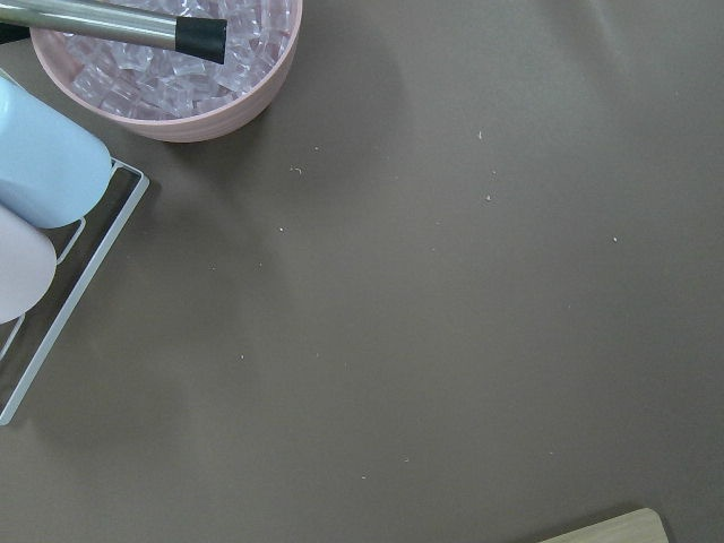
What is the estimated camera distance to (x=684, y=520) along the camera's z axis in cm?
40.6

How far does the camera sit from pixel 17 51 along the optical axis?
18.85 inches

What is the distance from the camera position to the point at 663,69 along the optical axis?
49.2 cm

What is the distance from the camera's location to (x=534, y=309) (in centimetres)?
44.0

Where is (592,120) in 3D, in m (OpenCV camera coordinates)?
(0.209, -0.140, 0.479)

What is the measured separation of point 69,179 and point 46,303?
0.140 metres

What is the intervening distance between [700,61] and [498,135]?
214mm

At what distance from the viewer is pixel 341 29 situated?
0.493 meters

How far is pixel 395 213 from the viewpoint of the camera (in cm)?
45.5

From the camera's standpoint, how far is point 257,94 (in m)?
0.390

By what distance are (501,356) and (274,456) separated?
0.198 metres

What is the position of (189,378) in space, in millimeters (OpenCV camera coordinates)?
(-138, 83, 421)

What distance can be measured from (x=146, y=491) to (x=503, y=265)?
337 mm

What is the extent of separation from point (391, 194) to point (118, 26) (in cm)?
24.2

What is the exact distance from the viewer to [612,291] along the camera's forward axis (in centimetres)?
44.5

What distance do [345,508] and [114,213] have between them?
306 millimetres

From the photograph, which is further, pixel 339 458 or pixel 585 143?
pixel 585 143

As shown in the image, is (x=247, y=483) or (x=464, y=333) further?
(x=464, y=333)

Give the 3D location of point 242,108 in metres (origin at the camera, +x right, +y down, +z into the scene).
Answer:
(-0.089, -0.124, 0.392)

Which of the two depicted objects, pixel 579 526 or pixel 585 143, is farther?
pixel 585 143

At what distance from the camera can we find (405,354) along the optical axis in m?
0.429
